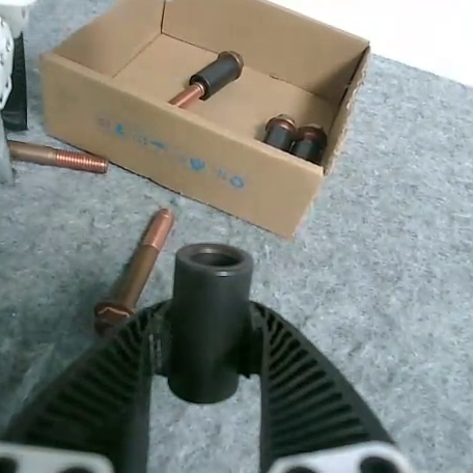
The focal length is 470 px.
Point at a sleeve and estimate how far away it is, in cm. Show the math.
Position in the image: (204, 287)
Edges: (202, 404), (215, 243)
Apparent size = √((215 - 202)² + (404 - 243)²) = 162 px
Real size ≈ 4.2 cm
Distance = focal length · real size / apparent size = 470 · 4.2 / 162 = 12.2 cm
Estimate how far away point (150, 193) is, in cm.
25.6
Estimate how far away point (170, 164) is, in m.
0.246
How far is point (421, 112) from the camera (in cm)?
36.8
